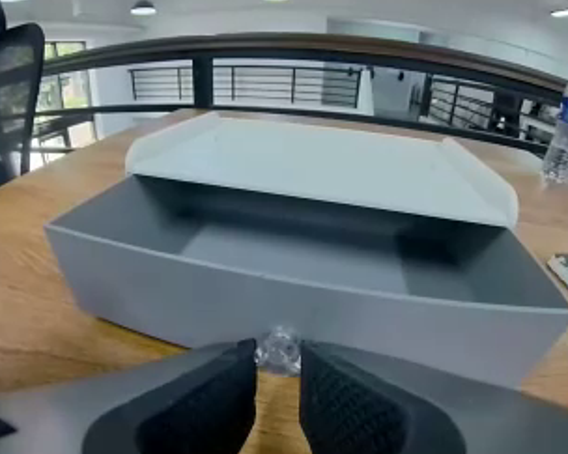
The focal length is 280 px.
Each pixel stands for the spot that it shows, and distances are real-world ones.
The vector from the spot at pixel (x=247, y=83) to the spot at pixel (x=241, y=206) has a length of 6524mm.
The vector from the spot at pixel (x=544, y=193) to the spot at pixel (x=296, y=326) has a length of 513mm.
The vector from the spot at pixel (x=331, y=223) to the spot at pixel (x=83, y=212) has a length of 172mm.
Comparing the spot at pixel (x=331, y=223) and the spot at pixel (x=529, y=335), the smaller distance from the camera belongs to the spot at pixel (x=529, y=335).
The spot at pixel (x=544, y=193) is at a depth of 373mm.
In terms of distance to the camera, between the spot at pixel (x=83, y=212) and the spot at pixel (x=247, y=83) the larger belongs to the spot at pixel (x=247, y=83).
